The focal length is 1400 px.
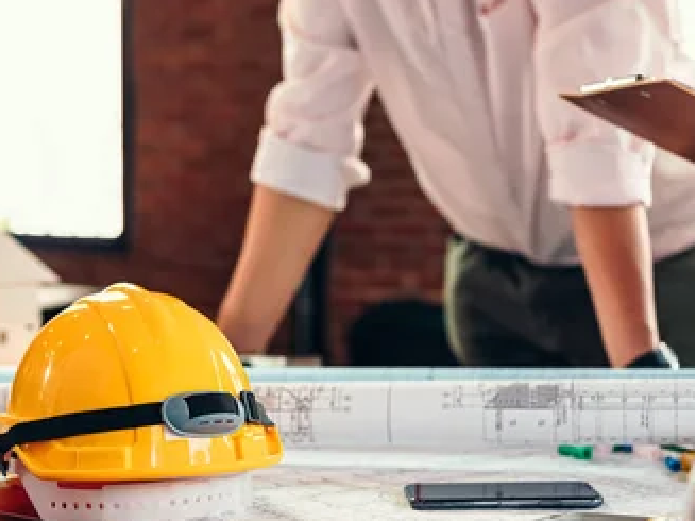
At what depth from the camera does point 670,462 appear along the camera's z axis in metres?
1.25

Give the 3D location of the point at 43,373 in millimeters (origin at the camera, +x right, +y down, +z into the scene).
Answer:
(-233, 86, 1073)

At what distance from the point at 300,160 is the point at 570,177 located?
0.42 metres

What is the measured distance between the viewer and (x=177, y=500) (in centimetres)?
106

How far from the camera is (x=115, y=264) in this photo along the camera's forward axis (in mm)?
5620

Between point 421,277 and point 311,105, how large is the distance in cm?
295

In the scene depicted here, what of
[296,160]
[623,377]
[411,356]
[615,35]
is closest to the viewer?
[623,377]

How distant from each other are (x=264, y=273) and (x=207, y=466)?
2.81 ft

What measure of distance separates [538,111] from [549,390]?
490 millimetres

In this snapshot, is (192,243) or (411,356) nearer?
(411,356)

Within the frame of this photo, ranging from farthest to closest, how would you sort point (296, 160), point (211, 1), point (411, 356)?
point (211, 1) → point (411, 356) → point (296, 160)

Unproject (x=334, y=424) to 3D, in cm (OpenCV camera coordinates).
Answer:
(-1, 15, 131)

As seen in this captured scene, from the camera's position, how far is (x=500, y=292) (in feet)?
6.75

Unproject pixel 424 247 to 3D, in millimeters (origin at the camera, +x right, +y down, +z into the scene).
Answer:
(261, -44, 4796)

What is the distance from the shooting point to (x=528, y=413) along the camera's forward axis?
1.30 m

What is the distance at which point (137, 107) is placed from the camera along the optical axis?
555 cm

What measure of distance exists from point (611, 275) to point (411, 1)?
47cm

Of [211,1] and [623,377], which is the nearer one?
[623,377]

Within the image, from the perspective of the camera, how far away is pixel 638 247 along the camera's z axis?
163 centimetres

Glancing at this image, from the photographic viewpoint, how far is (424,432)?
1303 mm

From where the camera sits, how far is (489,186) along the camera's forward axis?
6.42ft

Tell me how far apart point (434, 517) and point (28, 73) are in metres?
5.04

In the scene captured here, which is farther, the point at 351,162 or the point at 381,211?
the point at 381,211
